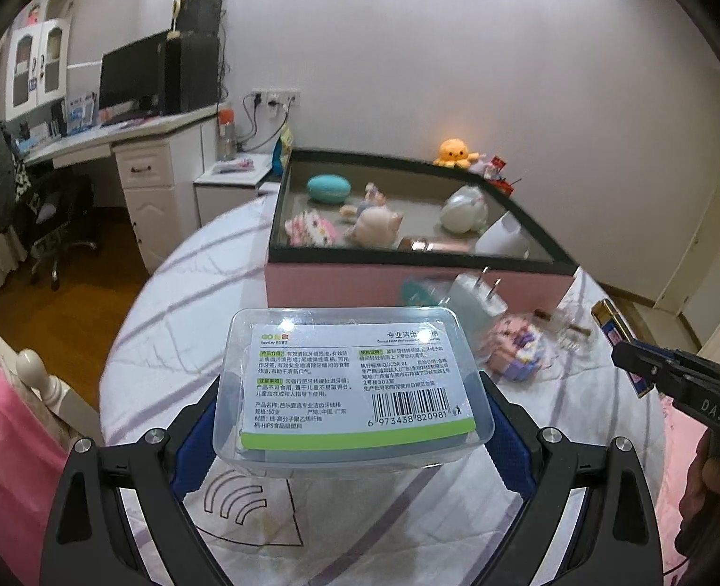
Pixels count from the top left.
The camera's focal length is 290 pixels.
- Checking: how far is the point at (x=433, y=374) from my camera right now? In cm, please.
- approximately 9.0 centimetres
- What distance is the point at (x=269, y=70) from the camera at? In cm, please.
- approximately 100.9 centimetres
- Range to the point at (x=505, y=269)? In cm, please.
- approximately 20.4 centimetres
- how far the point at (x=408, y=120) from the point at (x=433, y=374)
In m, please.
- approximately 1.386 metres
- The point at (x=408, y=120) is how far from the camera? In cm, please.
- approximately 117.8 centimetres
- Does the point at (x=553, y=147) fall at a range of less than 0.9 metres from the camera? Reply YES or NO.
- NO
